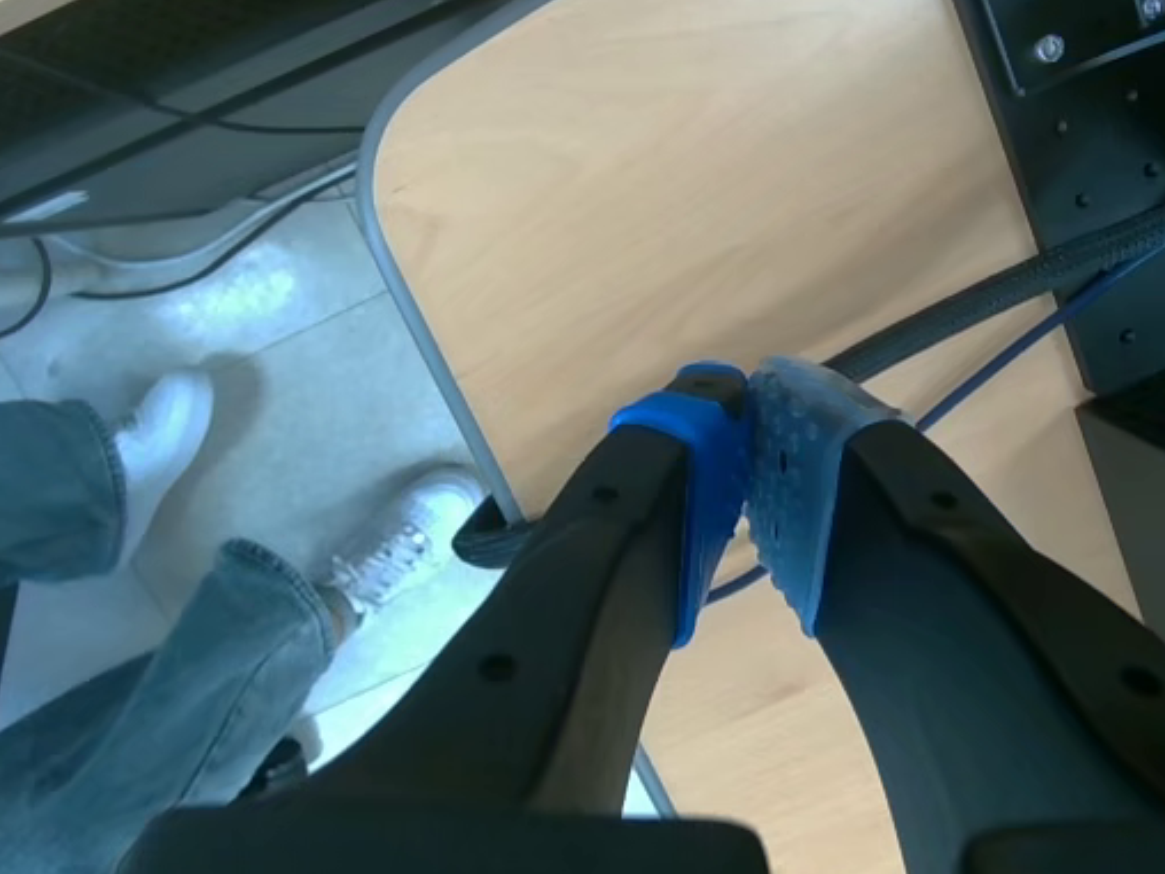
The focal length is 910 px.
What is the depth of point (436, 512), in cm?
105.5
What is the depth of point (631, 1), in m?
0.334
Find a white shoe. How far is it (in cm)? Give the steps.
Location: (161, 437)
Opposite edges: (113, 439), (177, 479)
Apparent size = √((177 − 113)² + (479 − 439)²) = 75 px
Actual size ≈ 7.5 cm
Distance = focal length × actual size ÷ apparent size = 910 × 7.5 ÷ 75 = 91.0 cm
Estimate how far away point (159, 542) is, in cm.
108.8
